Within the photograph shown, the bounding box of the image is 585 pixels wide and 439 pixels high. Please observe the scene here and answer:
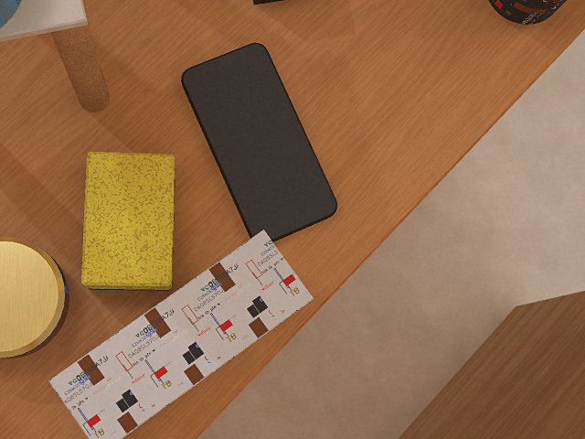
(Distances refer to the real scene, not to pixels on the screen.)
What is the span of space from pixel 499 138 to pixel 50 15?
4.055 feet

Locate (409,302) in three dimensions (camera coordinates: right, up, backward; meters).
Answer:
(0.198, -0.139, -1.582)

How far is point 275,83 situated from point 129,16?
126 millimetres

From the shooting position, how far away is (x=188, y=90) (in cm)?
72.0

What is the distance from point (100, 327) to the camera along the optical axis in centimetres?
69.1

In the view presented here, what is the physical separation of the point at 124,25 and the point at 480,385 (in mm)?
858

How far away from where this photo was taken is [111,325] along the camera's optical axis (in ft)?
2.273

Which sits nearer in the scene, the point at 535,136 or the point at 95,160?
the point at 95,160

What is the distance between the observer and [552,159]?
1.651 meters

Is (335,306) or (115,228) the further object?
(335,306)

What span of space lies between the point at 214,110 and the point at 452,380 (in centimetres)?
95.8

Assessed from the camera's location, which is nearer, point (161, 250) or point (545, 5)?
point (161, 250)

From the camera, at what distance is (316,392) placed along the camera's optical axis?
1.541m

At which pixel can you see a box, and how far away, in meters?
(181, 340), 0.613 meters

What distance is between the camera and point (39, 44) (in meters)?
0.722

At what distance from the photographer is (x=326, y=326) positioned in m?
1.561

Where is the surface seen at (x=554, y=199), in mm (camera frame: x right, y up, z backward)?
(457, 34, -1639)

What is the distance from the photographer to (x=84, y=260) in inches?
26.10

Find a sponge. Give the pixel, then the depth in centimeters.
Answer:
(129,221), 67.0 centimeters
